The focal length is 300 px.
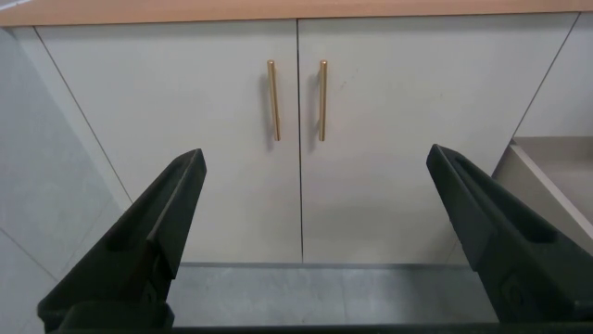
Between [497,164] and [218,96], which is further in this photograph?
[497,164]

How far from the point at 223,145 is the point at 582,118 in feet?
2.098

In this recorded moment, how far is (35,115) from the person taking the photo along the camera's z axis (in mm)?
470

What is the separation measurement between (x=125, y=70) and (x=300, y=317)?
713mm

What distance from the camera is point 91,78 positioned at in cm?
47.5

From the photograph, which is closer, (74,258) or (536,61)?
(536,61)

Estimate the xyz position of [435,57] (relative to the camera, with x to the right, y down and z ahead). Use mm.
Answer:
(212, -167, 453)

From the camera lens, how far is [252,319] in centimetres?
81.6

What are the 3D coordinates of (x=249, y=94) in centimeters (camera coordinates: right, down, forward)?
(-7.4, -12.2, 49.4)

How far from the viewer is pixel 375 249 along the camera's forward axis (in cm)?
79.4

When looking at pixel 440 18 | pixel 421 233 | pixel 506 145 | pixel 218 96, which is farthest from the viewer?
pixel 421 233

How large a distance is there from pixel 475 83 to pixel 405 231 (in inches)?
15.33

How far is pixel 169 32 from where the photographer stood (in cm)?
42.9

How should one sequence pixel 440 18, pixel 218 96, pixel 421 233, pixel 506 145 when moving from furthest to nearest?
pixel 421 233 > pixel 506 145 > pixel 218 96 > pixel 440 18

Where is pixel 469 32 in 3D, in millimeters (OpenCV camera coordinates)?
(248, -194, 427)

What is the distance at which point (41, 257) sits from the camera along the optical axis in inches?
19.18

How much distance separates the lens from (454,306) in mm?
831

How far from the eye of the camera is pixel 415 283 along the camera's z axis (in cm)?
88.3

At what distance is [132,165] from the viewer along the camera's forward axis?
0.597 meters

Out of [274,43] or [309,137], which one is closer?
[274,43]

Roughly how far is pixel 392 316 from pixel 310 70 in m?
0.692

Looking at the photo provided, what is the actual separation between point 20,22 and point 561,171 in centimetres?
97.1

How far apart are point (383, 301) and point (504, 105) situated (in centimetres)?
59.4
